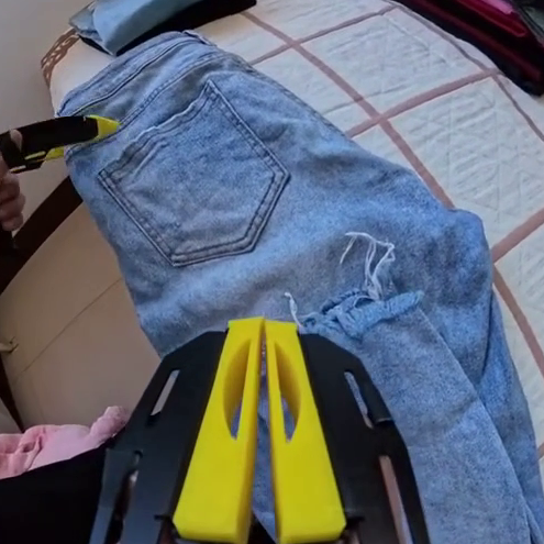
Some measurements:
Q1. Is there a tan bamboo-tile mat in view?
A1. no

